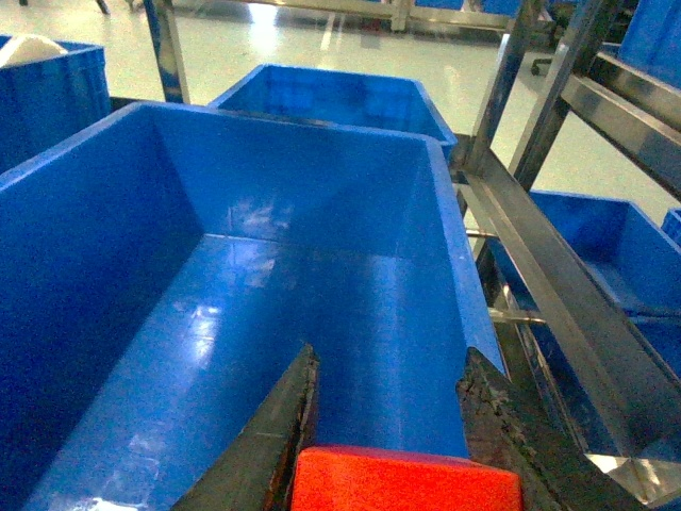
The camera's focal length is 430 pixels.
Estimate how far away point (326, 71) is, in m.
0.860
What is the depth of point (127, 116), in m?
0.453
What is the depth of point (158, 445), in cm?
33.9
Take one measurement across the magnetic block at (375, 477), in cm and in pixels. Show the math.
Physical size ≈ 3.8 cm
Opposite edges: (295, 477), (518, 477)
Size in the image = 518 - 295 = 223 px
